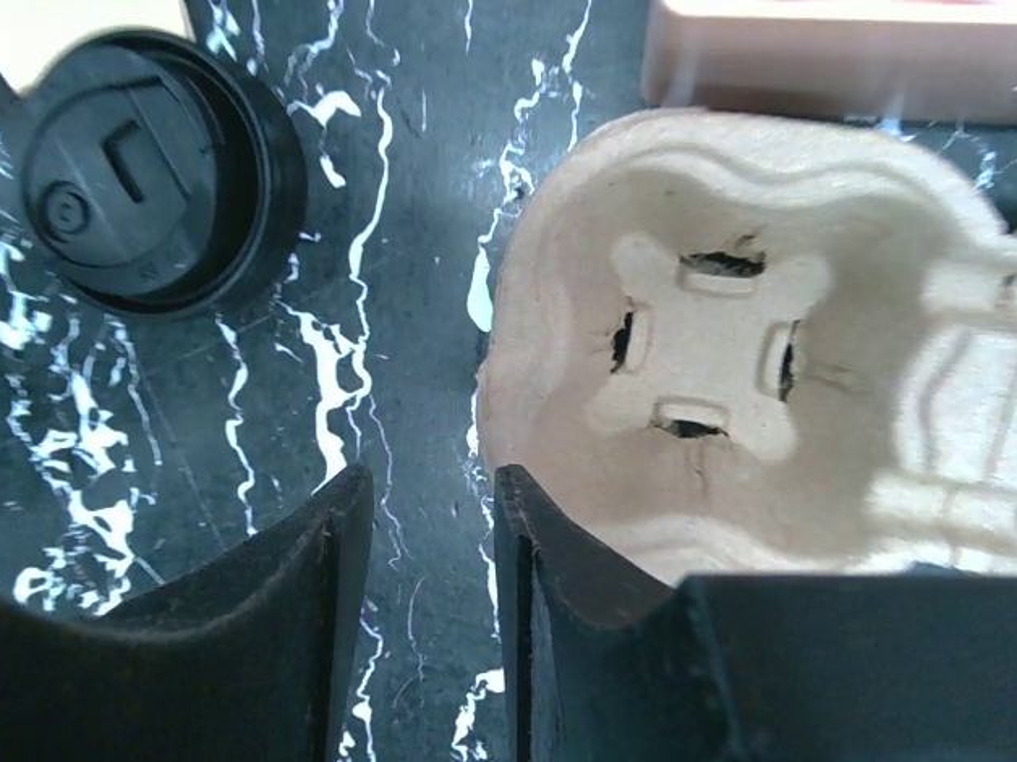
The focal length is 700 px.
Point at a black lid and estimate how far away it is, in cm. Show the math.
Pixel: (161, 169)
Edges: (20, 173), (305, 173)
Size in pixels = 305 - 20 = 285 px
Actual size ≈ 8.5 cm
Distance = focal length × actual size / size in pixels = 700 × 8.5 / 285 = 20.9 cm
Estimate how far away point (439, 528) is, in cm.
25.0
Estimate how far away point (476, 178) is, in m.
0.223
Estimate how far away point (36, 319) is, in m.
0.265
